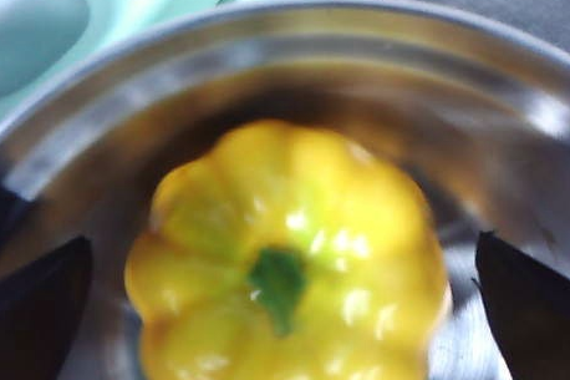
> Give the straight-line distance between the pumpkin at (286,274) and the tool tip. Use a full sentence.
Measured at the fingertips, my distance to the pumpkin at (286,274) is 0.6 cm.
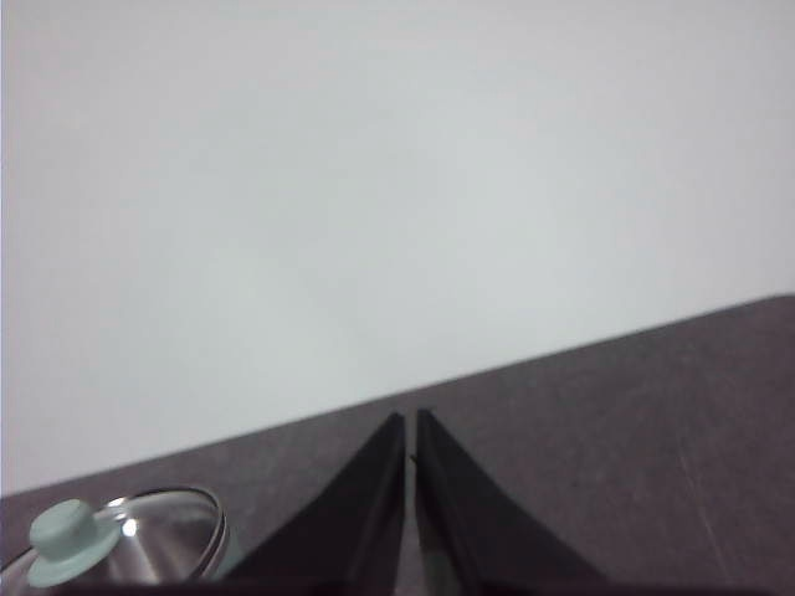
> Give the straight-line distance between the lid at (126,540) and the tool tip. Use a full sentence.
Measured at the fingertips, my distance to the lid at (126,540) is 29.8 cm.
